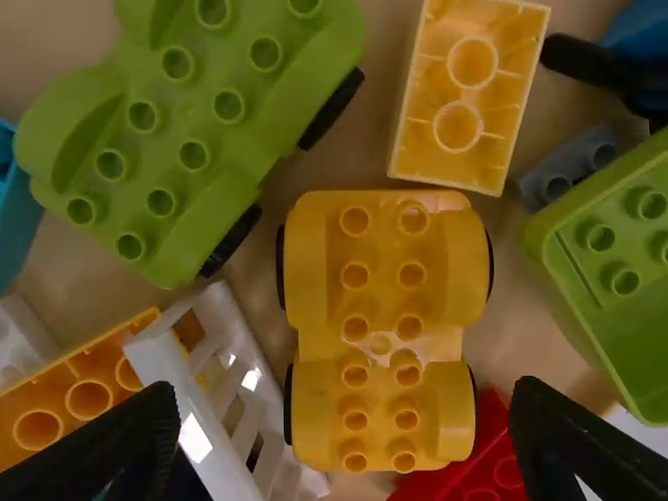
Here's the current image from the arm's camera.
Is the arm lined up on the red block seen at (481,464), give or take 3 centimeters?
No

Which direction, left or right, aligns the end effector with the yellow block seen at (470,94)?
That's right.

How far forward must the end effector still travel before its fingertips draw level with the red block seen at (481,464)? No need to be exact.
Approximately 2 centimeters.

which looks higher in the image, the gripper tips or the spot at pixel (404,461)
In the image, the gripper tips appear higher than the spot at pixel (404,461).

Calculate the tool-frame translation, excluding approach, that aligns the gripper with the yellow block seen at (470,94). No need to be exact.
Shift 3 centimeters right and 6 centimeters up.

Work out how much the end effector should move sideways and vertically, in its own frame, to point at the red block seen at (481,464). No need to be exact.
Move the gripper 5 centimeters right and 5 centimeters down.

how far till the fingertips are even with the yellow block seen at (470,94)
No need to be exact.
5 centimeters forward.

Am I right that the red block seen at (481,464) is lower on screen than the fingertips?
Yes.

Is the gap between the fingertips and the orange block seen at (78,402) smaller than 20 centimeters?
Yes

